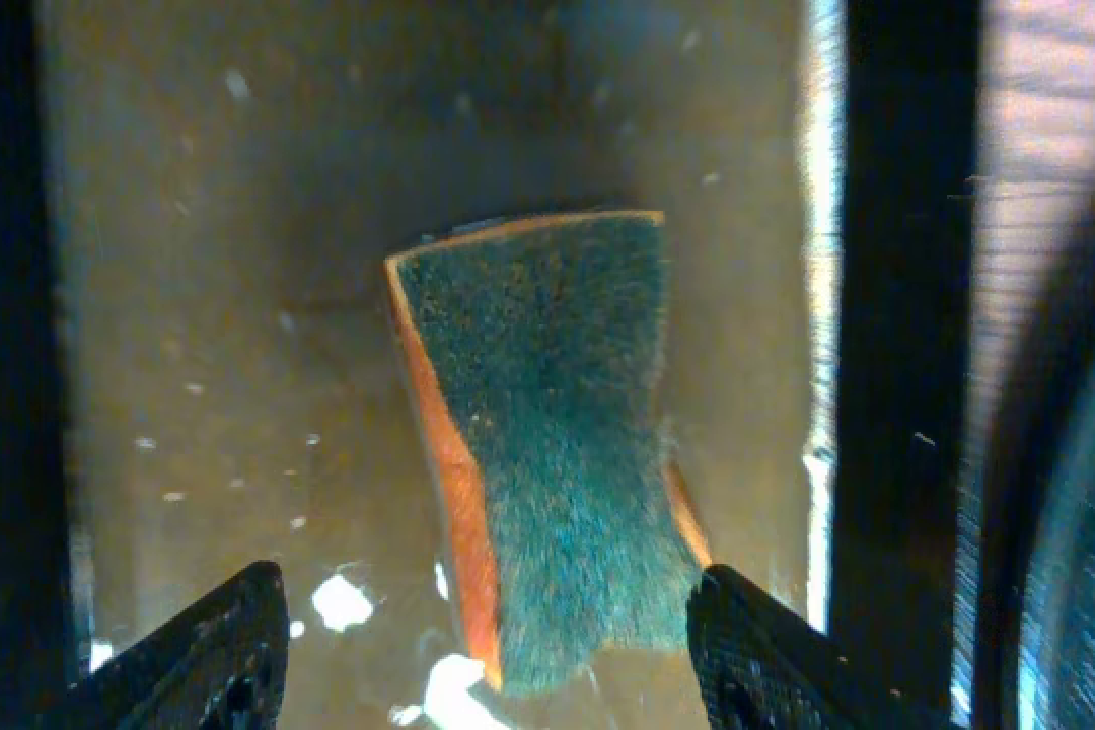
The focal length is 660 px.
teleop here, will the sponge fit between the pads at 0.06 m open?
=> Yes
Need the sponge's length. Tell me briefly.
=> The overall length of the sponge works out to 0.08 m.
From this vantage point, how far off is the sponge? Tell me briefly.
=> From the lens, the sponge is about 0.12 m away.
